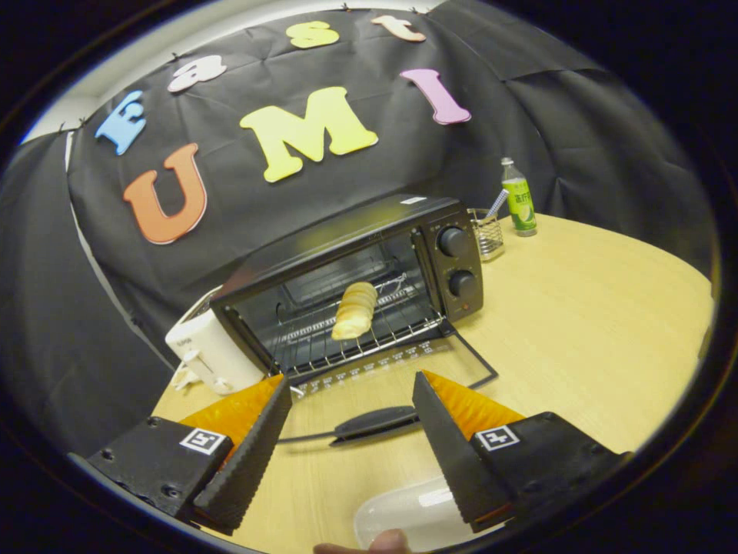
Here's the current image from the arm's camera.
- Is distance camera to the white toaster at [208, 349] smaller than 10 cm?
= No.
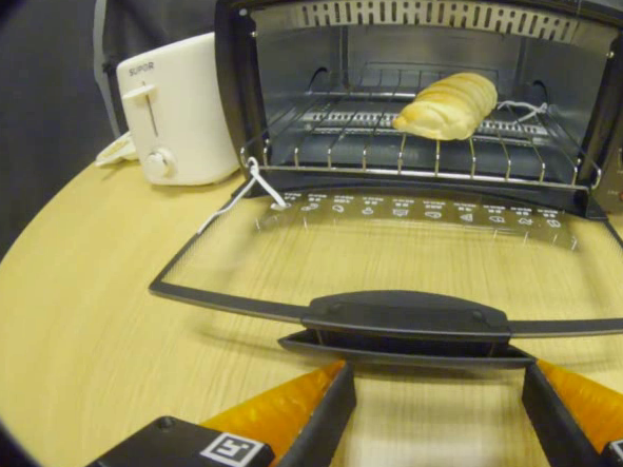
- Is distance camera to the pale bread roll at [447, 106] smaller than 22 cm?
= Yes.
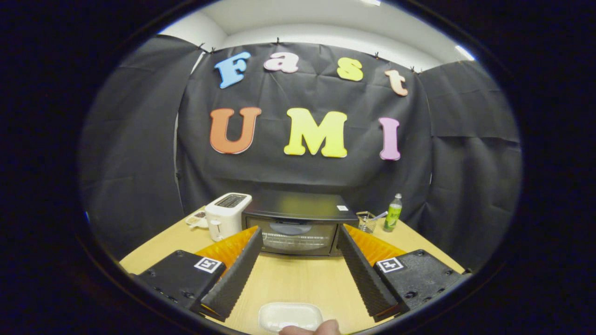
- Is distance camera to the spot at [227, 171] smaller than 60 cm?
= No.
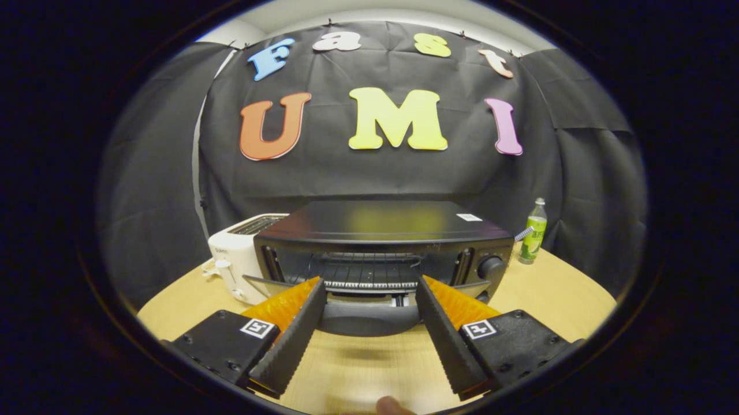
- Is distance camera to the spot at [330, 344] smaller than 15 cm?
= No.
